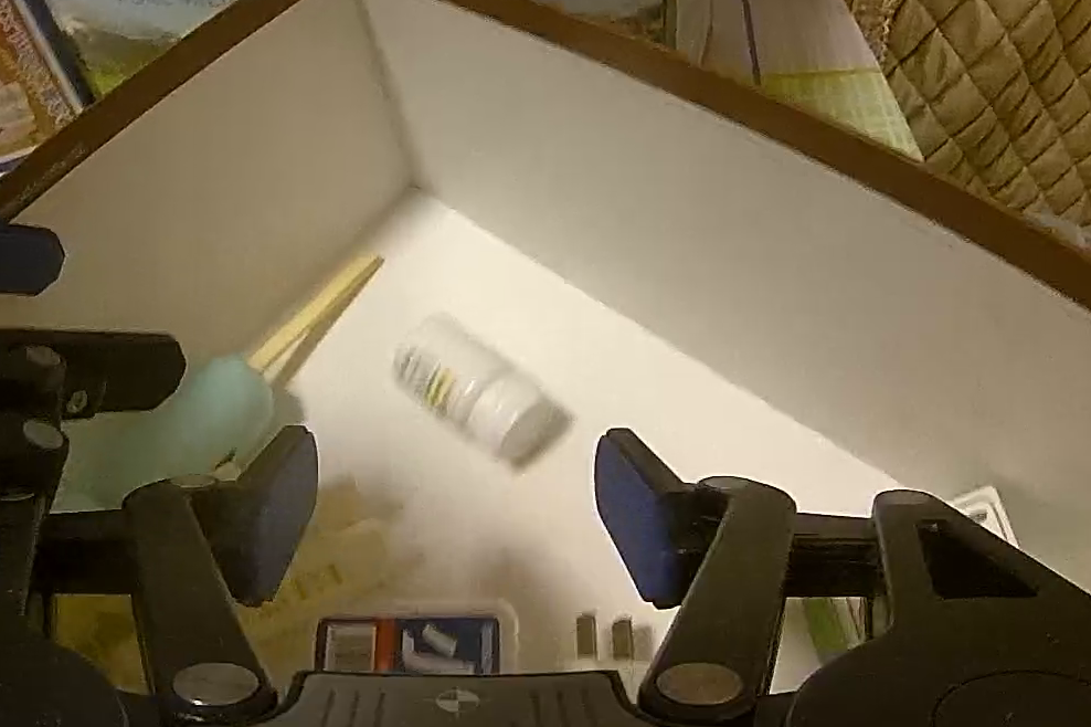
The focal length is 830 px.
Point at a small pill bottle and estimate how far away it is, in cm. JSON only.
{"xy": [482, 386], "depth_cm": 25.1}
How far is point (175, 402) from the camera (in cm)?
24.1
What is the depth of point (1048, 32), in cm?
34.3
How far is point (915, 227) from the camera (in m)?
0.158
